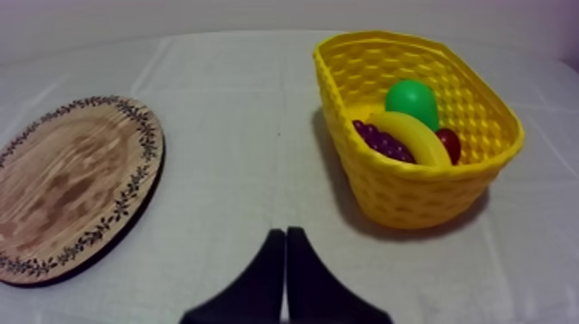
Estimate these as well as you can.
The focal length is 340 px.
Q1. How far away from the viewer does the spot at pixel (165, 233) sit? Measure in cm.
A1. Approximately 29 cm

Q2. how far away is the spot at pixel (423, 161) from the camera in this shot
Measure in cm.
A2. Approximately 31 cm

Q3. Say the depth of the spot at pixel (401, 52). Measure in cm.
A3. Approximately 38 cm

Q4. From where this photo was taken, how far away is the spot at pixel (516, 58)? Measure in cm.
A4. Approximately 58 cm

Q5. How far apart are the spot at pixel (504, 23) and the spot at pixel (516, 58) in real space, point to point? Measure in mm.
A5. Approximately 78 mm

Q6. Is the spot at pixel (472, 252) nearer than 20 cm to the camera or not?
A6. No

